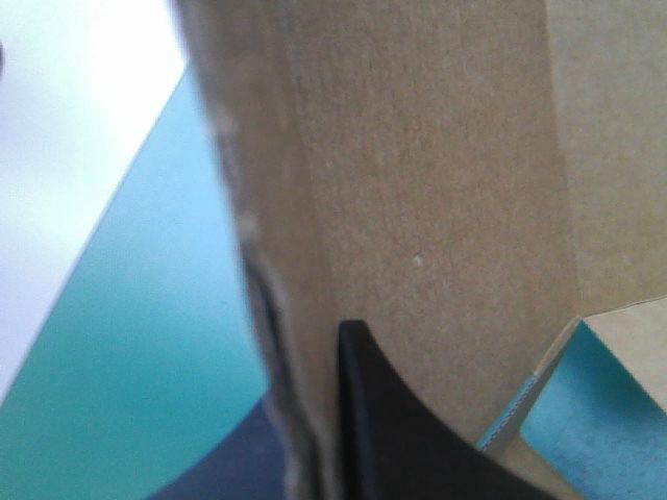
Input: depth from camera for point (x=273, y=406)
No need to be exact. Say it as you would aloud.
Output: eighty-four millimetres
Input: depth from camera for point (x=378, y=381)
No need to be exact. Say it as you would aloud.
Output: eighty-nine millimetres
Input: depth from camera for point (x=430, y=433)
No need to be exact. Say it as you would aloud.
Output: seventy-three millimetres
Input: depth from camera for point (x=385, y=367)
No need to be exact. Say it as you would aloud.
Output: ninety-two millimetres
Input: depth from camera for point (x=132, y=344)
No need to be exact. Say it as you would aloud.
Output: four hundred seventy-two millimetres
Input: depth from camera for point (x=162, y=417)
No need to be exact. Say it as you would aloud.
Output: four hundred forty-three millimetres
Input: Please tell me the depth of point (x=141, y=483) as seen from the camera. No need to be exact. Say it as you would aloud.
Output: four hundred twenty-nine millimetres
